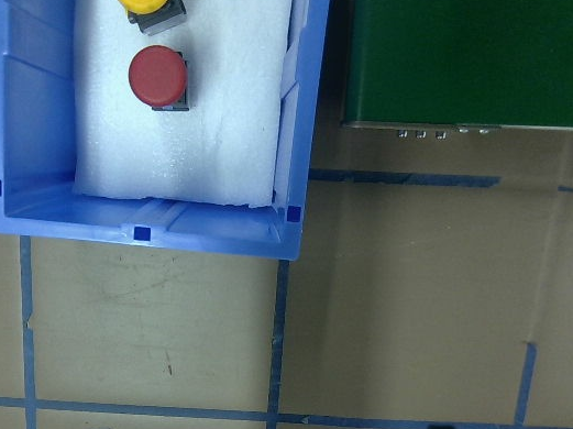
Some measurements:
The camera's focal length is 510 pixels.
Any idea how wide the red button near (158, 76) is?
3.8 centimeters
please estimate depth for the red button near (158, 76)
33.2 centimeters
